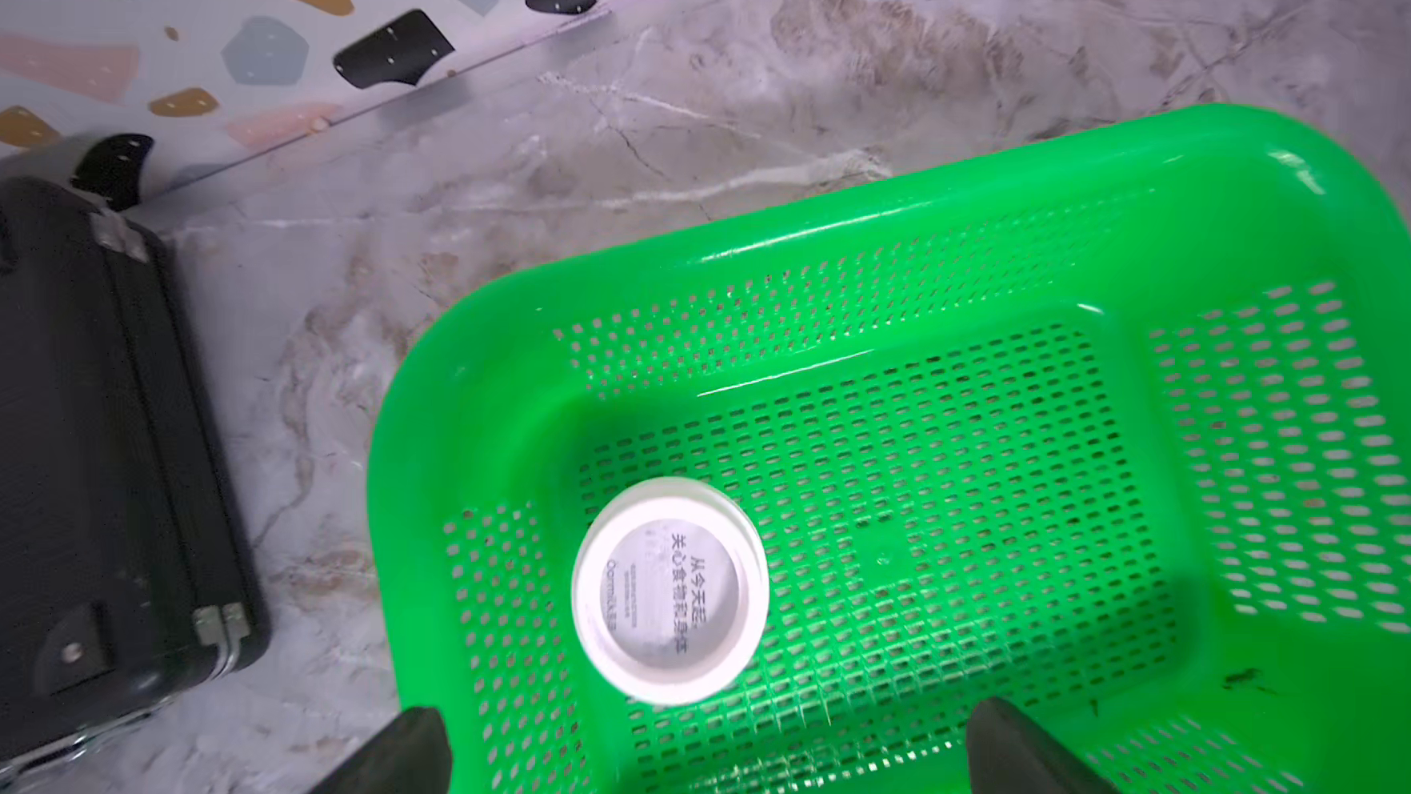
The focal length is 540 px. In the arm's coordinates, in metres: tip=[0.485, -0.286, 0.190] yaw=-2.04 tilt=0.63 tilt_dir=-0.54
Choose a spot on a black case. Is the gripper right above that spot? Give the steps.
Black case: pixel (103, 596)
Where the gripper would land: (692, 625)
Error right in the picture ~ -0.217 m
Error up in the picture ~ 0.006 m
Picture right, in the arm's axes = (cos(yaw), sin(yaw)) = (cos(-2.04), sin(-2.04)) = (-0.452, -0.892)
Picture up, in the arm's axes = (-sin(yaw), cos(yaw)) = (0.892, -0.452)
Move = error right * picture right + error up * picture up = -0.217 * (-0.452, -0.892) + 0.006 * (0.892, -0.452) = (0.103, 0.191) m
Goal = tip + move = (0.485, -0.286) + (0.103, 0.191) = (0.588, -0.095) m
Length of the move = sqrt(0.103**2 + 0.191**2) = 0.217 m
Lined up (within 0.02 m)? 0.217 >= 0.02, so no
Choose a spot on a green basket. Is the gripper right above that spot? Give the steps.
Green basket: pixel (1069, 393)
Where the gripper would land: (692, 625)
Error right in the picture ~ 0.192 m
Error up in the picture ~ 0.091 m
Picture right, in the arm's axes = (cos(yaw), sin(yaw)) = (cos(-2.04), sin(-2.04)) = (-0.452, -0.892)
Picture up, in the arm's axes = (-sin(yaw), cos(yaw)) = (0.892, -0.452)
Move = error right * picture right + error up * picture up = 0.192 * (-0.452, -0.892) + 0.091 * (0.892, -0.452) = (-0.006, -0.212) m
Goal = tip + move = (0.485, -0.286) + (-0.006, -0.212) = (0.479, -0.498) m
Length of the move = sqrt((-0.006)**2 + (-0.212)**2) = 0.212 m
Lined up (within 0.02 m)? 0.212 >= 0.02, so no
